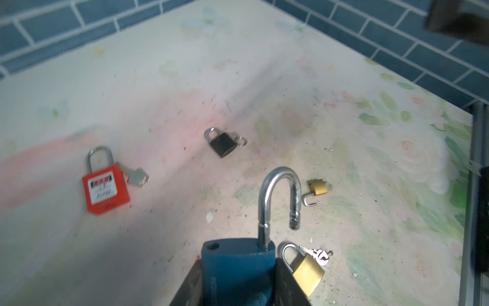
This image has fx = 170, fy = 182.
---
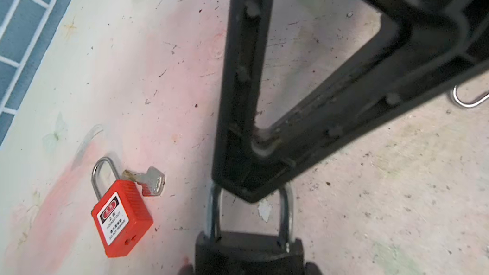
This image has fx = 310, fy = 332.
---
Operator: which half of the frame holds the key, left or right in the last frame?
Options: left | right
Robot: left
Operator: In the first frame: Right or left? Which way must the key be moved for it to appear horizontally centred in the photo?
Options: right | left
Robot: right
